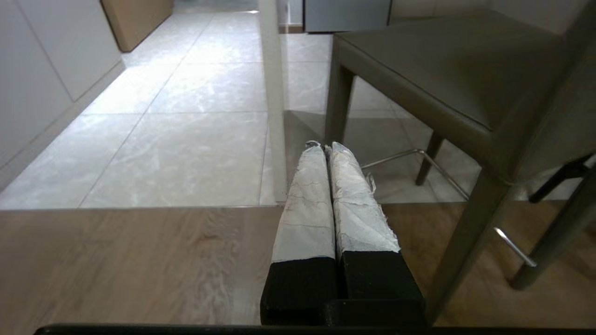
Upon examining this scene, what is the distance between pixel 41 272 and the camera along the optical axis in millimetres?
800

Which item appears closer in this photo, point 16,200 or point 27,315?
point 27,315

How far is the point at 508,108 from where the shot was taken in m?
0.371

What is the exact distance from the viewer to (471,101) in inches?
15.07

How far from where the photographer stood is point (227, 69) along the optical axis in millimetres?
1751

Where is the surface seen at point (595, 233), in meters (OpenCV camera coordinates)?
(0.882, 0.185, 0.888)

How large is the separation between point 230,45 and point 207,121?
3.118 feet

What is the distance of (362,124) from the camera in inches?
51.83

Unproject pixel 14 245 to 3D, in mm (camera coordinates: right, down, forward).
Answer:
(-822, 215, 864)

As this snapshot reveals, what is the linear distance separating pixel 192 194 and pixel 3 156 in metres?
0.681

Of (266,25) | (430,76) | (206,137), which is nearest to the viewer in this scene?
(430,76)

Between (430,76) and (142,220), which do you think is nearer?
(430,76)

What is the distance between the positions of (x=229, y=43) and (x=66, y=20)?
958mm

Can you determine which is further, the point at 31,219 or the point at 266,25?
the point at 31,219

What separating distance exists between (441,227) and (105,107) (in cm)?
152.7

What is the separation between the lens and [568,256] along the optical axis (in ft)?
2.728

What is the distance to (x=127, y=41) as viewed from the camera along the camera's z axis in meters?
1.952

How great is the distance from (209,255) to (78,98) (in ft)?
3.609

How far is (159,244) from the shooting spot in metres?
0.862

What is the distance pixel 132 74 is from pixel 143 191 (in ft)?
3.398

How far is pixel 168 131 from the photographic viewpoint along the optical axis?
1.281 meters

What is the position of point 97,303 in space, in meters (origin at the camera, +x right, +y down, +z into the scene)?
(-0.500, 0.328, 0.741)

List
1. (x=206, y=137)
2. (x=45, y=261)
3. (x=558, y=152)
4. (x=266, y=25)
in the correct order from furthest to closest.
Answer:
1. (x=206, y=137)
2. (x=45, y=261)
3. (x=266, y=25)
4. (x=558, y=152)
